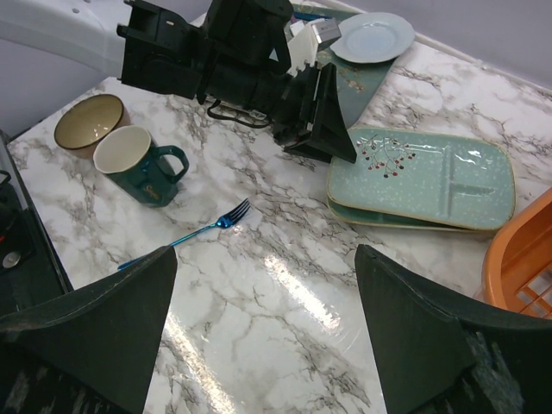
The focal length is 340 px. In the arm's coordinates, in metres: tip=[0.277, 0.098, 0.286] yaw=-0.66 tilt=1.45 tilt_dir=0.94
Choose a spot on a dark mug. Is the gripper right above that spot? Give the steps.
Dark mug: pixel (127, 157)
Where the gripper would land: (320, 357)
Offset right in the picture ≈ -0.231 m
Offset up in the picture ≈ 0.239 m
Picture right, in the arm's axes = (cos(yaw), sin(yaw)) = (cos(-0.66), sin(-0.66)) = (0.790, -0.613)
Picture up, in the arm's axes = (-sin(yaw), cos(yaw)) = (0.613, 0.790)
Move = offset right × picture right + offset up × picture up = -0.231 × (0.790, -0.613) + 0.239 × (0.613, 0.790) = (-0.036, 0.330) m
Target = tip + move = (0.277, 0.098) + (-0.036, 0.330) = (0.241, 0.428) m
Distance to move = √((-0.036)² + 0.330²) = 0.332 m
Lined up (within 0.02 m)? 0.332 ≥ 0.02, so no
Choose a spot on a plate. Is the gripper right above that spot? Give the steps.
Plate: pixel (449, 180)
Where the gripper would land: (320, 357)
Offset right in the picture ≈ 0.180 m
Offset up in the picture ≈ 0.194 m
Picture right, in the arm's axes = (cos(yaw), sin(yaw)) = (cos(-0.66), sin(-0.66)) = (0.790, -0.613)
Picture up, in the arm's axes = (-sin(yaw), cos(yaw)) = (0.613, 0.790)
Move = offset right × picture right + offset up × picture up = 0.180 × (0.790, -0.613) + 0.194 × (0.613, 0.790) = (0.261, 0.043) m
Target = tip + move = (0.277, 0.098) + (0.261, 0.043) = (0.538, 0.141) m
Distance to move = √(0.261² + 0.043²) = 0.265 m
Lined up (within 0.02 m)? 0.265 ≥ 0.02, so no
